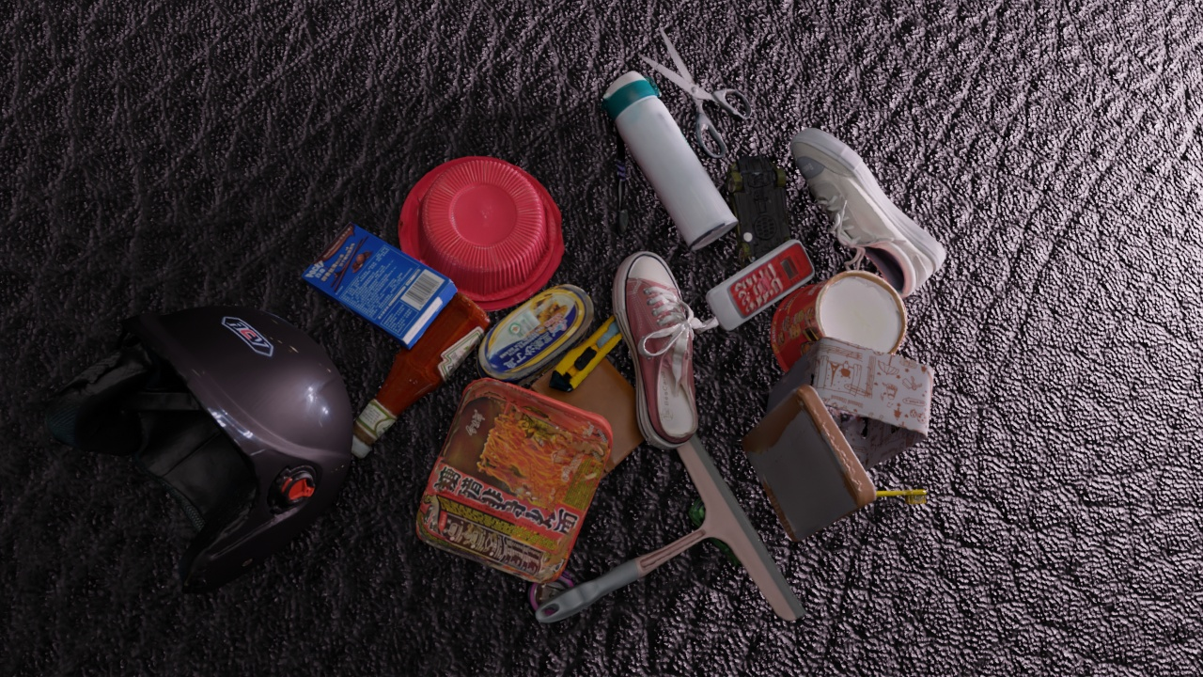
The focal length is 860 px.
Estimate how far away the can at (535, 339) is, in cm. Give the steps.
Opposite edges: (484, 374), (586, 292)
Actual size across the line of sight ≈ 14.8 cm
Apparent size = √((586 - 484)² + (374 - 292)²) = 131 px
Distance from the camera = focal length · actual size / apparent size = 860 · 14.8 / 131 = 97.2 cm
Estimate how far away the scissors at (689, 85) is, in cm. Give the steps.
Opposite edges: (660, 35), (751, 109)
Actual size across the line of sight ≈ 14.5 cm
Apparent size = √((751 - 660)² + (109 - 35)²) = 117 px
Distance from the camera = focal length · actual size / apparent size = 860 · 14.5 / 117 = 106.6 cm
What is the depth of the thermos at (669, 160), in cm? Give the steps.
Opposite edges: (617, 78), (717, 239)
Actual size across the line of sight ≈ 22.9 cm
Apparent size = √((717 - 617)² + (239 - 78)²) = 190 px
Distance from the camera = focal length · actual size / apparent size = 860 · 22.9 / 190 = 103.7 cm
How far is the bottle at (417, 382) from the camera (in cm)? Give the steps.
Opposite edges: (485, 313), (351, 448)
Actual size across the line of sight ≈ 20.7 cm
Apparent size = √((485 - 351)² + (448 - 313)²) = 190 px
Distance from the camera = focal length · actual size / apparent size = 860 · 20.7 / 190 = 93.7 cm
